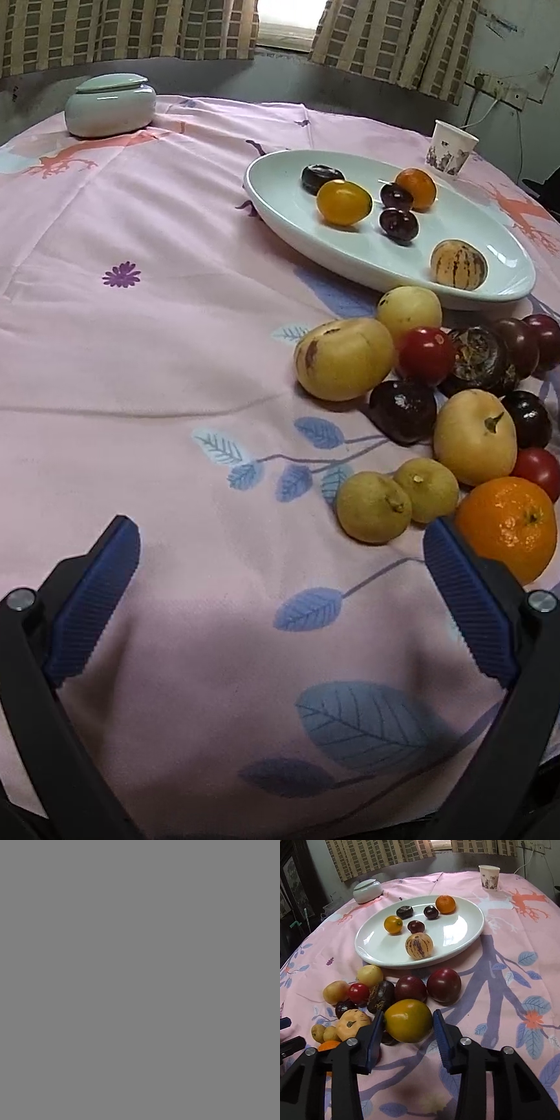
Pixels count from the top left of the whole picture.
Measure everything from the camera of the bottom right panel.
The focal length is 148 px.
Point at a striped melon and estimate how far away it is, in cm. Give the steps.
Pixel: (419, 945)
Endpoints: (405, 949), (432, 942)
Size in the image = √((432 − 405)² + (949 − 942)²) = 28 px
Real size ≈ 4.1 cm
Depth = focal length × real size ÷ size in the image = 148 × 4.1 ÷ 28 = 21.7 cm
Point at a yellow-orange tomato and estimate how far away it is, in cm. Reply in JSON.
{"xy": [408, 1020], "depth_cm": 10.6}
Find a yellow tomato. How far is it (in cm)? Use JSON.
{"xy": [393, 924], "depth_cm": 27.8}
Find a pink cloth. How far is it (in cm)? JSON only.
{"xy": [519, 944], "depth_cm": 19.7}
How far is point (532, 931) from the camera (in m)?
0.204
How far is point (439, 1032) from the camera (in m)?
0.094
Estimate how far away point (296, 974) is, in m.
0.329
